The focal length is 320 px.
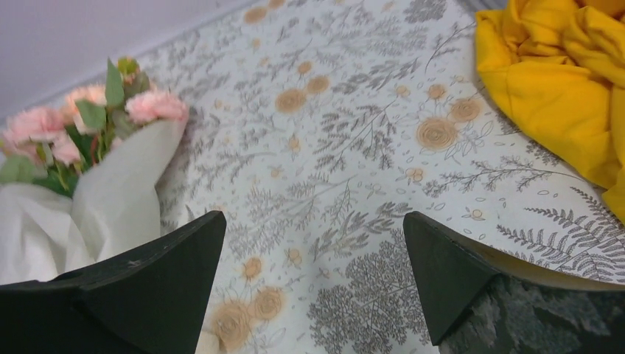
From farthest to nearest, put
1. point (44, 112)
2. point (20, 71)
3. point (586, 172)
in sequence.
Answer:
point (20, 71) → point (44, 112) → point (586, 172)

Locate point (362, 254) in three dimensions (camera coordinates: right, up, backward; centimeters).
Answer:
(4.4, -6.8, -29.7)

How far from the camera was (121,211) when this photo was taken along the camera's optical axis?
0.309 metres

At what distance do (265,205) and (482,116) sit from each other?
24.5 centimetres

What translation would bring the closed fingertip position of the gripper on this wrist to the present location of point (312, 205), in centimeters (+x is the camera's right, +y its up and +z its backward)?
(-0.2, -0.7, -18.4)

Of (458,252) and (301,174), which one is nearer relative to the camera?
(458,252)

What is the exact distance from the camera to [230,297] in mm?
313

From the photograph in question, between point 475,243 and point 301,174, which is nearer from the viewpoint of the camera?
point 475,243

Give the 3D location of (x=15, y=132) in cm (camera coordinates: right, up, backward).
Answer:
(-34.4, 5.5, -36.2)

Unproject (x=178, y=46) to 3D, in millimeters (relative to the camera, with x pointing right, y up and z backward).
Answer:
(-228, 225, -528)

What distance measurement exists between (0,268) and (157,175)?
0.519 ft

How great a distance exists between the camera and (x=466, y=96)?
34.1 centimetres

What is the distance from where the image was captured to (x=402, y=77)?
0.375 meters

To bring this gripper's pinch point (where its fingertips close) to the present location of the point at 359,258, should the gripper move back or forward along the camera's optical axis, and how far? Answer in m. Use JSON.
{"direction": "forward", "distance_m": 0.147}

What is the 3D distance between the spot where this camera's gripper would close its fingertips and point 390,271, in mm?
163

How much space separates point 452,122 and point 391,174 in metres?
0.086

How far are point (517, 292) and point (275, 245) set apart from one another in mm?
274

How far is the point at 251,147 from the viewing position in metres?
0.388

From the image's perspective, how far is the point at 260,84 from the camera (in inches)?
17.06

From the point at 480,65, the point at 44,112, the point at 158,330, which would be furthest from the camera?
the point at 44,112

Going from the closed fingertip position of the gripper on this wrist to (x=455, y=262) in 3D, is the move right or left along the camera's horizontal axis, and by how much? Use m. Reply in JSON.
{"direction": "right", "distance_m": 0.043}

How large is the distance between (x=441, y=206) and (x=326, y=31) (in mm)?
295

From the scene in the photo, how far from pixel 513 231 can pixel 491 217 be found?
0.020m

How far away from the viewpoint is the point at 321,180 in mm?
343

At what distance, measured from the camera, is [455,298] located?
9.6cm

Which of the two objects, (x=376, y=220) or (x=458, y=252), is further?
(x=376, y=220)

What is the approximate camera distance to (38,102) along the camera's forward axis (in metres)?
0.562
